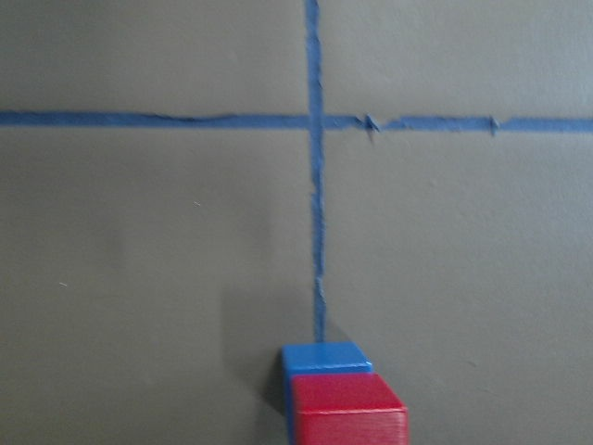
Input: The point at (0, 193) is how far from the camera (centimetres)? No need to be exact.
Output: 28 centimetres
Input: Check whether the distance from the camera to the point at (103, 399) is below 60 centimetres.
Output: Yes
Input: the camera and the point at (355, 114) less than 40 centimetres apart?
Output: Yes
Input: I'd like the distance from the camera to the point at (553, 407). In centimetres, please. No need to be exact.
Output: 31 centimetres
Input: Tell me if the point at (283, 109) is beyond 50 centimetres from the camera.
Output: No
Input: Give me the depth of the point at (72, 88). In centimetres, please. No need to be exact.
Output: 28 centimetres
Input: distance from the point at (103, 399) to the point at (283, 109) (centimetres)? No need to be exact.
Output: 23 centimetres
